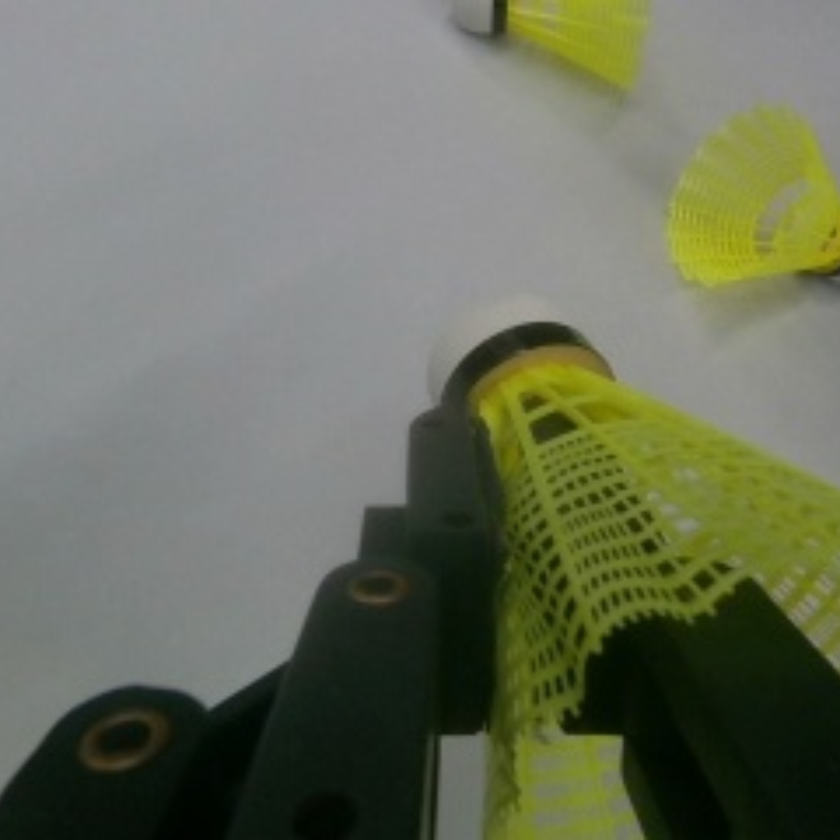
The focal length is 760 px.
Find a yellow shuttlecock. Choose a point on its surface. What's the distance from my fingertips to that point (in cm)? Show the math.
Where the fingertips would meet: pixel (489, 470), depth ~ 11.4 cm
Yellow shuttlecock: pixel (761, 222), depth ~ 29.4 cm
Forward = object depth - fingertip depth = 29.4 - 11.4 = 18.0 cm
Right of the fingertips ~ 12.1 cm
Down from the fingertips ~ -8.4 cm
Total distance = sqrt(forward**2 + right**2 + down**2) = sqrt(18.0**2 + 12.1**2 + (-8.4)**2) = 23.3 cm
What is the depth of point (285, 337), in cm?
24.1
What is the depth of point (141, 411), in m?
0.219
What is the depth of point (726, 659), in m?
0.063
